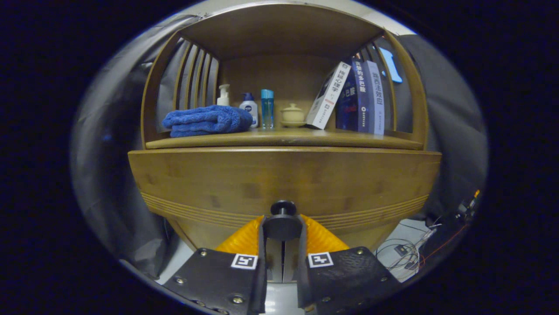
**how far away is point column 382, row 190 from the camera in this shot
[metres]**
0.168 m.

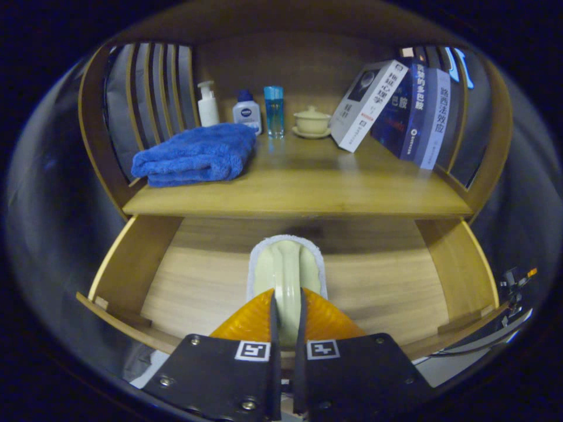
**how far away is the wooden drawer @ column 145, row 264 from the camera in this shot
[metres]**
0.240 m.

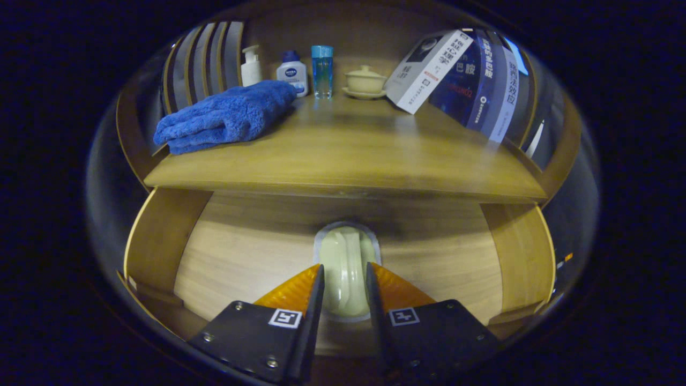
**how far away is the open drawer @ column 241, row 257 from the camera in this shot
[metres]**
0.185 m.

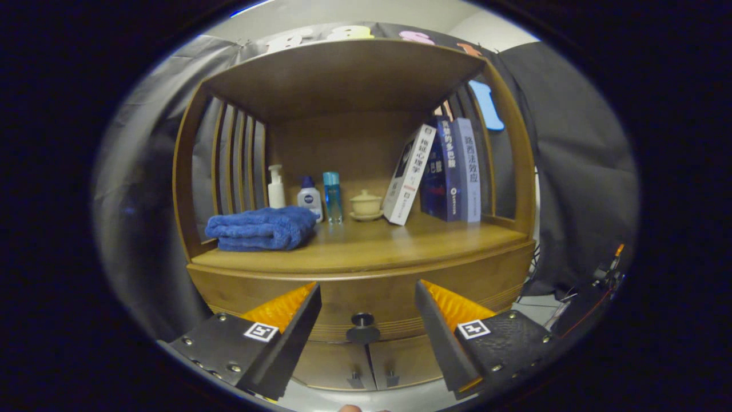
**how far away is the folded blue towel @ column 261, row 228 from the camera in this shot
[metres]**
0.234 m.

